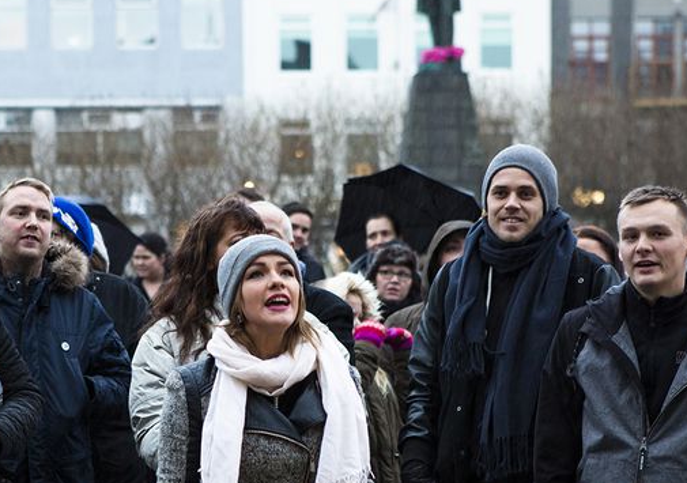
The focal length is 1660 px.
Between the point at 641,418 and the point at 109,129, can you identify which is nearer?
the point at 641,418

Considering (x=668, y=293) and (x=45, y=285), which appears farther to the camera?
(x=45, y=285)

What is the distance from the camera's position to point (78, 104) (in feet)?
164

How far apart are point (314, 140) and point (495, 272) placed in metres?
33.9

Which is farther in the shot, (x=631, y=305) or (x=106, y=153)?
(x=106, y=153)

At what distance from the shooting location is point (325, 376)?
16.5ft

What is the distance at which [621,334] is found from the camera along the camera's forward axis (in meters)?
5.30

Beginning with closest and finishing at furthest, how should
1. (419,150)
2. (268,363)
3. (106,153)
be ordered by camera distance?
1. (268,363)
2. (419,150)
3. (106,153)

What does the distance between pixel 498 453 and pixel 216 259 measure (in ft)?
4.11

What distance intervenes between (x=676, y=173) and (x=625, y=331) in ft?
114

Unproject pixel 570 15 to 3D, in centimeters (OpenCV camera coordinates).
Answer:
(695, -691, 5085)

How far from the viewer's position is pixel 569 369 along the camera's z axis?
536cm

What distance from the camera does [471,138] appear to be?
22162mm

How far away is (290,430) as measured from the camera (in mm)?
4962

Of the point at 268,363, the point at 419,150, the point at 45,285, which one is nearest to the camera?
the point at 268,363

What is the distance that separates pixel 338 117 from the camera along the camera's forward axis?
4034 centimetres

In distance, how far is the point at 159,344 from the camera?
239 inches

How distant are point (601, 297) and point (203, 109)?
4105cm

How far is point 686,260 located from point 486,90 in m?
35.6

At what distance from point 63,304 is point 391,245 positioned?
361cm

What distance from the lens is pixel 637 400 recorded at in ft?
17.1

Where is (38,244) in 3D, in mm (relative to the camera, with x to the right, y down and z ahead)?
(-1280, 12, 6936)

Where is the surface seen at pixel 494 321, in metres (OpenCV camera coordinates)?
(0.54, 0.29, 5.96)
